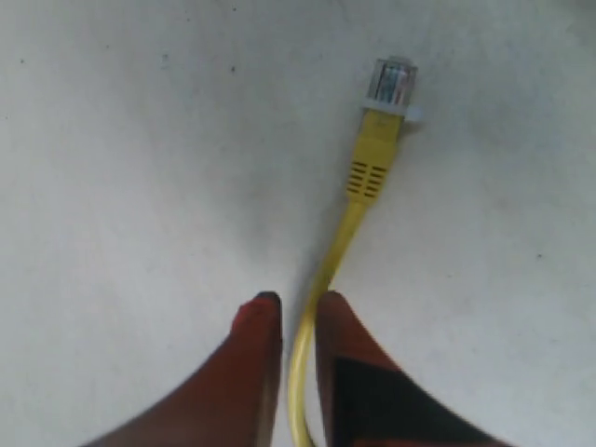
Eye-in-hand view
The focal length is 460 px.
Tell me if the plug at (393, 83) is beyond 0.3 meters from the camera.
no
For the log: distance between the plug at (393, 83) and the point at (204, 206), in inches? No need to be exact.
It comes to 3 inches.
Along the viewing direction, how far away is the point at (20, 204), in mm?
Around 167 millimeters.
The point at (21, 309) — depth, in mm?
Around 168 millimeters.
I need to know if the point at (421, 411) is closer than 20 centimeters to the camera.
yes
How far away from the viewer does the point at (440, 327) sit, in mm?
Roughly 135 millimeters.
